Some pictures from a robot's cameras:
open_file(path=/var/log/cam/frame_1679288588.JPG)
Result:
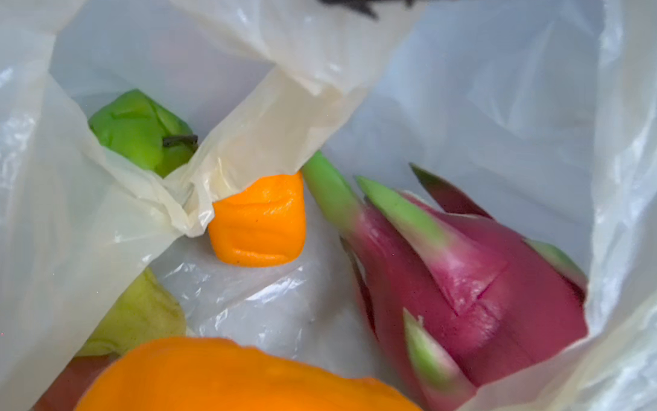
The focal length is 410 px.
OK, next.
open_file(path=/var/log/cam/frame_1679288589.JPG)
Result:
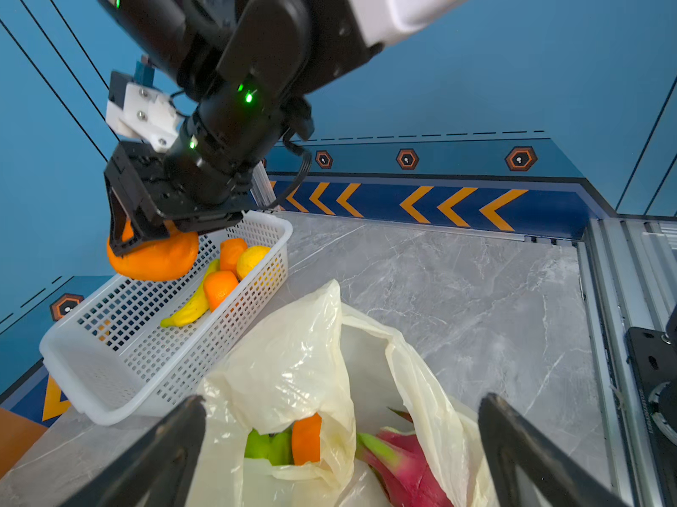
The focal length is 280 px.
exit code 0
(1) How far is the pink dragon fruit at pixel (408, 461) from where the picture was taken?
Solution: 0.246m
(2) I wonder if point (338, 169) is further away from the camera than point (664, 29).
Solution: Yes
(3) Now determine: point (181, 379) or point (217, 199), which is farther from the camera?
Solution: Point (181, 379)
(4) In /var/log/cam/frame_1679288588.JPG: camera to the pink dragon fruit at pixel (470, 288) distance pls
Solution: 0.173m
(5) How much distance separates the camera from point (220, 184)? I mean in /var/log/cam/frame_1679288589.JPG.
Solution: 0.227m
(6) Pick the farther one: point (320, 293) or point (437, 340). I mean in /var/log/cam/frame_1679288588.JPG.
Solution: Point (320, 293)
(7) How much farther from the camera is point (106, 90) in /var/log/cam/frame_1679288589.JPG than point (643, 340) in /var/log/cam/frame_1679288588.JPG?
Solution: 0.364m
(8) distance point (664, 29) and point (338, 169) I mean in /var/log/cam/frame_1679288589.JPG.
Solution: 0.513m
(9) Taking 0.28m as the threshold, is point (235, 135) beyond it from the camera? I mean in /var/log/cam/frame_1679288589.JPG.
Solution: No
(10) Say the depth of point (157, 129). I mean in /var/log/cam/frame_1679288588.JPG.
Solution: 0.208m
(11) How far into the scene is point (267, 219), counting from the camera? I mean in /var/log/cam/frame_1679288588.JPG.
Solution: 0.209m
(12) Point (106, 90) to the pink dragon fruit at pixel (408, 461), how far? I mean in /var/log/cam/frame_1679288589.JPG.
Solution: 0.657m
